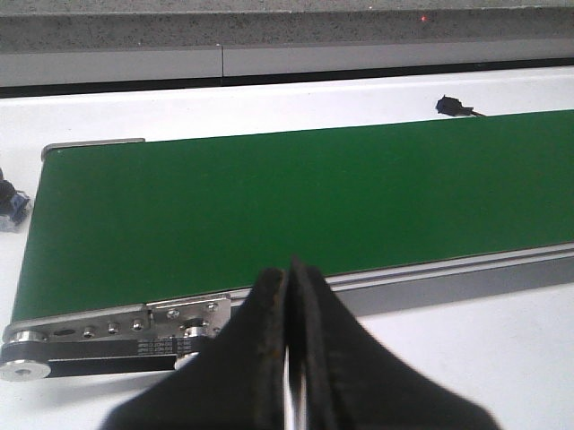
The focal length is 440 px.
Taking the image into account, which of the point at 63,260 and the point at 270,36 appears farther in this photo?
the point at 270,36

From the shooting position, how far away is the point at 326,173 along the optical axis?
1.190 ft

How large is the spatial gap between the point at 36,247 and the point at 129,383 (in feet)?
0.370

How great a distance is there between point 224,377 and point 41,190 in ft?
1.029

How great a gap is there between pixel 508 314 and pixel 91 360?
315 millimetres

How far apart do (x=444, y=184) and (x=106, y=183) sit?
0.268 m

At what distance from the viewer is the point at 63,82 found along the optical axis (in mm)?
507

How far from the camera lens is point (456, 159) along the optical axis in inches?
15.12

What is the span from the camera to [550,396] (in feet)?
1.061

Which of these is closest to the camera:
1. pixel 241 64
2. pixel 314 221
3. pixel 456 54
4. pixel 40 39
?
pixel 314 221

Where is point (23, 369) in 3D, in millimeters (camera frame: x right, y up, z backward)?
(-149, -98, -249)

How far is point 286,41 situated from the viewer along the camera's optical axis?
20.28 inches

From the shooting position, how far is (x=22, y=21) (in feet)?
1.429

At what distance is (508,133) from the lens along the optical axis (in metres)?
0.413

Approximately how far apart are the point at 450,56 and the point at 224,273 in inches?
18.24

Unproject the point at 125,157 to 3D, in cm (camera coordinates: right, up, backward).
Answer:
(-13.1, 3.1, -35.6)

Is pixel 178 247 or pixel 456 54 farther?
pixel 456 54

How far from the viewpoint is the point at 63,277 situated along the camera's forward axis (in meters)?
0.282

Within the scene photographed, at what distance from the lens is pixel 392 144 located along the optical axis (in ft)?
1.286

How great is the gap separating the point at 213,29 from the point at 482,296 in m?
0.380

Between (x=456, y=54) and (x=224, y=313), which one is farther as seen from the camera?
(x=456, y=54)

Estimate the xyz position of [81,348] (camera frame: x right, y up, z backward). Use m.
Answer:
(-0.121, -0.089, -0.259)

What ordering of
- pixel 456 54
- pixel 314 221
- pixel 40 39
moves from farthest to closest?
pixel 456 54 > pixel 40 39 > pixel 314 221
